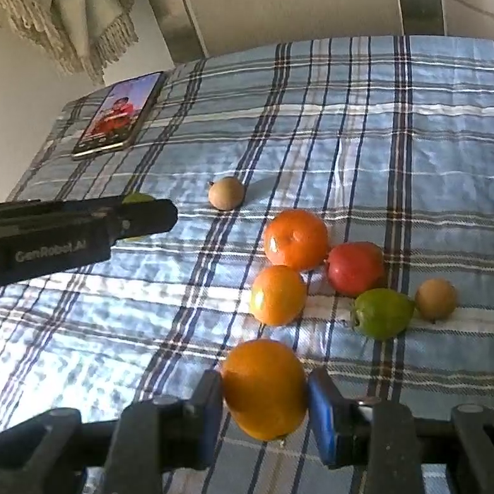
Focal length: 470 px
(1) Assuming the lens faces south, is the orange fruit at x=262, y=373 west or east of the red fruit at x=354, y=264? Return JSON.
Solution: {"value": "east"}
(2) To focus on the orange fruit at x=262, y=373 instead of the red fruit at x=354, y=264, should a photographer set the lens farther or nearer? Return JSON.
Solution: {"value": "nearer"}
(3) Is it accurate to tell a viewer of this photo that the orange fruit at x=262, y=373 sits on the left side of the red fruit at x=354, y=264? Return JSON.
Solution: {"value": "yes"}
